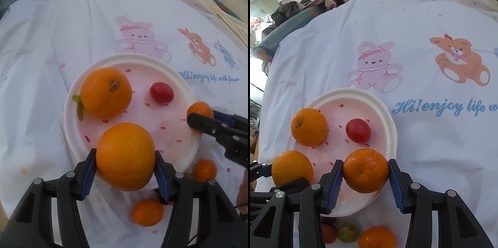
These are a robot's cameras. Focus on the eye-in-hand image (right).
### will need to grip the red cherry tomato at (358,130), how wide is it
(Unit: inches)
1.4 in.

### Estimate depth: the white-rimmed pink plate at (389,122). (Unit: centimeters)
15.1 cm.

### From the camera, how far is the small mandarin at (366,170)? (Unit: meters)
0.100 m.

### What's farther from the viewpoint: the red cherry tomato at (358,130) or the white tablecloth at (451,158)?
The red cherry tomato.

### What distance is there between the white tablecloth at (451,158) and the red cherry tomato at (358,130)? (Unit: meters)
0.122 m.

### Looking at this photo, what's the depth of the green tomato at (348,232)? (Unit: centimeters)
11.8 cm.

